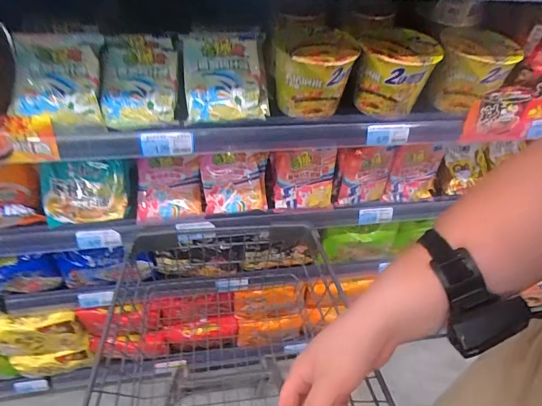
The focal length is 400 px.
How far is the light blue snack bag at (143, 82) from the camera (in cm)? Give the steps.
Endpoints: (137, 34), (137, 128)
True size ≈ 15.7 cm
Size in the image = 128 - 34 = 94 px
Depth = focal length × true size / size in the image = 400 × 15.7 / 94 = 66.8 cm
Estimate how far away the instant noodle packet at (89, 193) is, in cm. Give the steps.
Endpoints: (40, 193), (129, 193)
True size ≈ 16.7 cm
Size in the image = 129 - 40 = 89 px
Depth = focal length × true size / size in the image = 400 × 16.7 / 89 = 75.1 cm
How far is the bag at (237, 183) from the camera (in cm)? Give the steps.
Endpoints: (201, 182), (265, 182)
True size ≈ 13.2 cm
Size in the image = 265 - 201 = 64 px
Depth = focal length × true size / size in the image = 400 × 13.2 / 64 = 82.5 cm
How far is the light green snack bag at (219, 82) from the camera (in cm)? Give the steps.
Endpoints: (223, 31), (223, 121)
True size ≈ 14.7 cm
Size in the image = 121 - 31 = 90 px
Depth = focal length × true size / size in the image = 400 × 14.7 / 90 = 65.3 cm
